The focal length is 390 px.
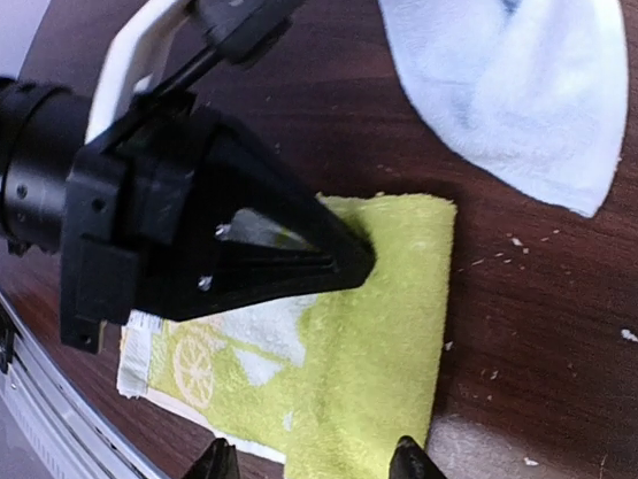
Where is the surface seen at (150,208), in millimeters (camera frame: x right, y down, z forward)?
(-40, -7, 86)

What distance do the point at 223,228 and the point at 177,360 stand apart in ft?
0.370

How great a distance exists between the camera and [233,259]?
0.147 m

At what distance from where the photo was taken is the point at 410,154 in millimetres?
165

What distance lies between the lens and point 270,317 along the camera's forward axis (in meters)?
0.172

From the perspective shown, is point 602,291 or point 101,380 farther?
point 101,380

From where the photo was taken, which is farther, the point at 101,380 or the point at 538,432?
the point at 101,380

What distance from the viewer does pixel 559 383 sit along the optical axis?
0.127 metres

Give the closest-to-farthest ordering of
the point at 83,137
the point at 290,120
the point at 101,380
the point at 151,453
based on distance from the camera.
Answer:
the point at 83,137 → the point at 290,120 → the point at 151,453 → the point at 101,380

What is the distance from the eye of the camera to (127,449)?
0.231m

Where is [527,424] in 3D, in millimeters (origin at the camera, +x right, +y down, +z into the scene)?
(85, 74, 130)

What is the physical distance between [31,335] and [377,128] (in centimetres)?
38.7

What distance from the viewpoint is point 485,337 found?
0.143 meters

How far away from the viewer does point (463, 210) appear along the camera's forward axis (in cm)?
15.3

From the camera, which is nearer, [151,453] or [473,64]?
[473,64]

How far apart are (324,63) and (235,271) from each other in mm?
120

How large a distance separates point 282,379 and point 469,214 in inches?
4.21

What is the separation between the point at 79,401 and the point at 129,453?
0.073m

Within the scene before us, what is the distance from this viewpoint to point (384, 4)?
0.174 meters

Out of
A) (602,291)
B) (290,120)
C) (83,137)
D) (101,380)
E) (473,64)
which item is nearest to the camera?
(83,137)

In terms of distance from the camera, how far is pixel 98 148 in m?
0.080

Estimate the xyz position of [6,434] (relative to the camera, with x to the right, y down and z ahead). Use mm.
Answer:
(-401, 251, 343)

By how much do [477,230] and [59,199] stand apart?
0.496 ft
